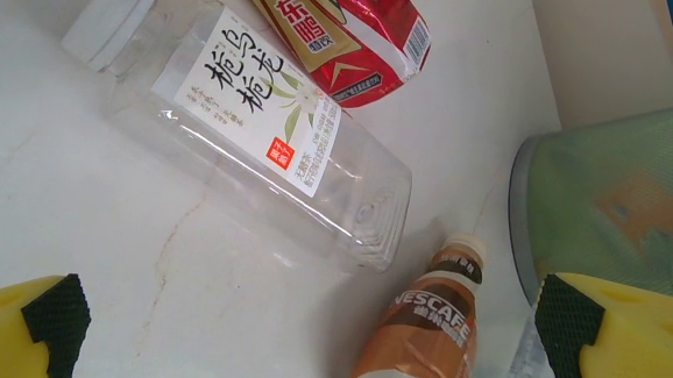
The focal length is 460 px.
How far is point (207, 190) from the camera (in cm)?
23.4
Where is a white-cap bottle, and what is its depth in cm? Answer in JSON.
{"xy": [211, 93], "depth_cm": 18.8}
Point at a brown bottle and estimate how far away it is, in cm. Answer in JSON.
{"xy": [415, 363], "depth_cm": 24.2}
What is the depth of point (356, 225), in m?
0.234
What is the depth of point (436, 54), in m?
0.406
